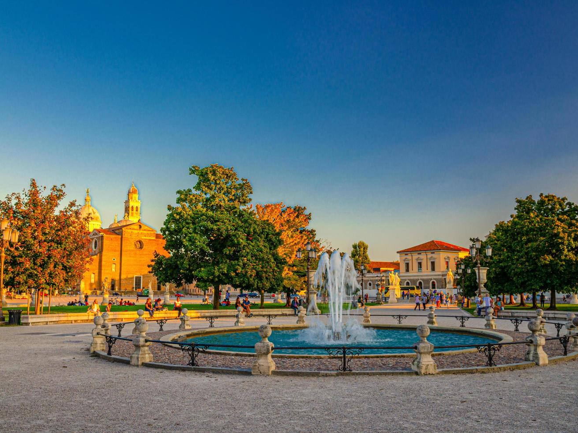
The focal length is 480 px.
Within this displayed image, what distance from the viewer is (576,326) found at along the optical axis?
1404cm

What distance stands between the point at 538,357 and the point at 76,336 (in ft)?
54.4

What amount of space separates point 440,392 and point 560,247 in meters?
29.9

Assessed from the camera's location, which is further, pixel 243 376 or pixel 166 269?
pixel 166 269

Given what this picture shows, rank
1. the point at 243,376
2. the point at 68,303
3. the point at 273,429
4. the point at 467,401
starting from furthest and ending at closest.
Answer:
the point at 68,303 → the point at 243,376 → the point at 467,401 → the point at 273,429

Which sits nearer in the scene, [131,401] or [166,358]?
[131,401]

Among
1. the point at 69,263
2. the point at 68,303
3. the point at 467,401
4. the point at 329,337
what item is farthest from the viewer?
the point at 68,303

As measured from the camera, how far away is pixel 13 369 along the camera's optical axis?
11.2 m

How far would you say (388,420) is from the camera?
22.4ft

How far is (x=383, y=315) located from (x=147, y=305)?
47.1 ft

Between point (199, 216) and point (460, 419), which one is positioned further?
point (199, 216)

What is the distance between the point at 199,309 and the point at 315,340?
24.3 meters

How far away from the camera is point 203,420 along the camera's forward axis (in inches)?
269

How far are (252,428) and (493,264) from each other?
3828cm

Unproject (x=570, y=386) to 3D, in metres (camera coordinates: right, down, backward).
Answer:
(5.42, 3.28, -9.14)

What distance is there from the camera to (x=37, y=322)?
2505 centimetres

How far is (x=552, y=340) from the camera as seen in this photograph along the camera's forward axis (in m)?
16.9

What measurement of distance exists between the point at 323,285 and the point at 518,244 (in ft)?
54.6

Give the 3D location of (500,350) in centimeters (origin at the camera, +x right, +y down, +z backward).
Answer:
(622, 395, -1397)

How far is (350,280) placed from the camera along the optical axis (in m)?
26.7

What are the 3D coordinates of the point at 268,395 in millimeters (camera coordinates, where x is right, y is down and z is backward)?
(-364, 3199, -8501)

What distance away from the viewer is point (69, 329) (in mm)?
22386

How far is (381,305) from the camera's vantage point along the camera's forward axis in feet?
173
